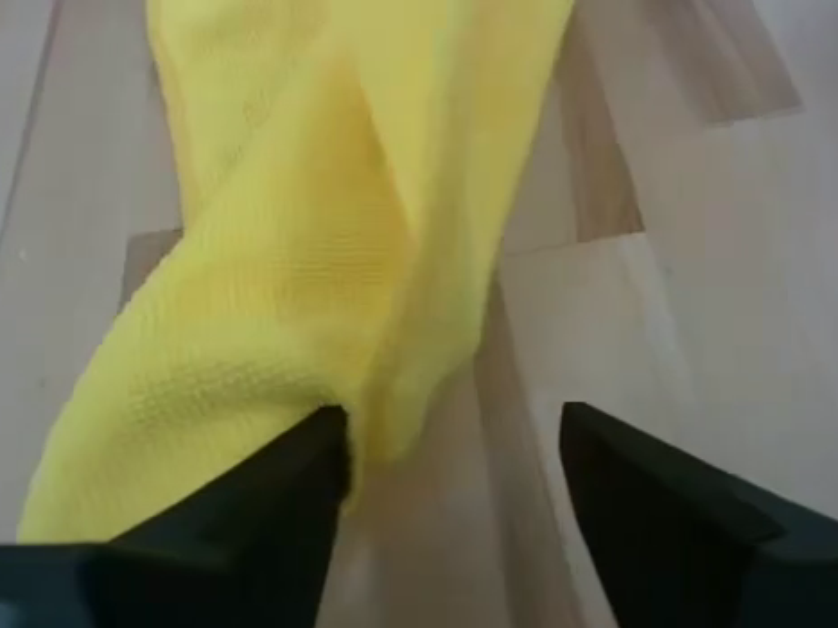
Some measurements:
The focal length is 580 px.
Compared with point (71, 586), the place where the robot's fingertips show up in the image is higher.
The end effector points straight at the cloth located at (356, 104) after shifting 20 mm to the left and 58 mm up.
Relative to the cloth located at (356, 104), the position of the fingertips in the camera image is lower.
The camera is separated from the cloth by 140 mm.
